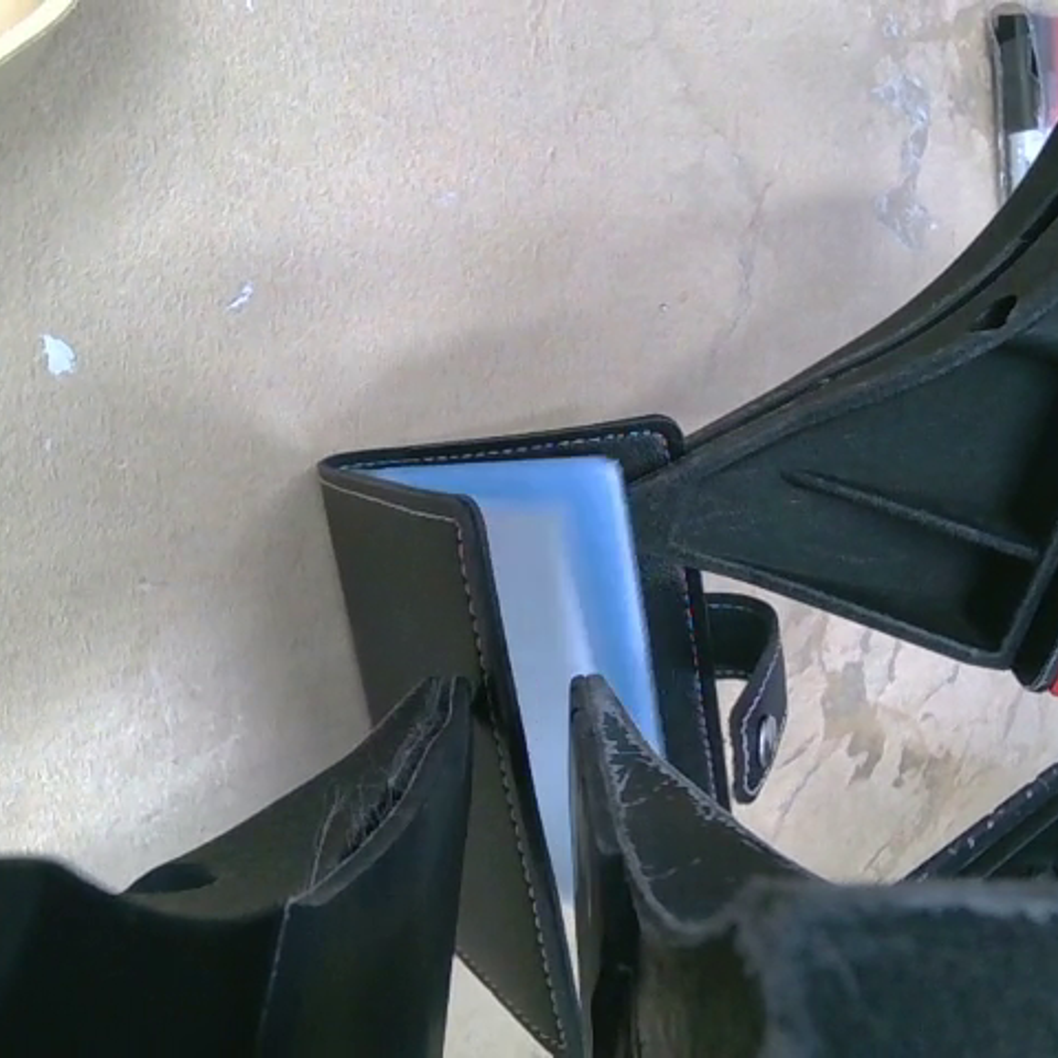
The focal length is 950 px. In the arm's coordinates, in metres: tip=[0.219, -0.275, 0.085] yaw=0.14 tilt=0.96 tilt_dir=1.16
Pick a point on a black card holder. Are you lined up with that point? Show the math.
Black card holder: at (406, 530)
Spot straight below the gripper: (509, 695)
Gap right in the image ≈ -0.005 m
Gap up in the image ≈ 0.025 m
Image right, in the arm's axes = (cos(yaw), sin(yaw)) = (cos(0.14), sin(0.14)) = (0.990, 0.140)
Image up, in the arm's axes = (-sin(yaw), cos(yaw)) = (-0.140, 0.990)
Move = gap right × image right + gap up × image up = -0.005 × (0.990, 0.140) + 0.025 × (-0.140, 0.990) = (-0.008, 0.024) m
Goal = tip + move = (0.219, -0.275) + (-0.008, 0.024) = (0.211, -0.251) m
Length of the move = √((-0.008)² + 0.024²) = 0.025 m
Lined up (within 0.02 m)? 0.025 ≥ 0.02, so no
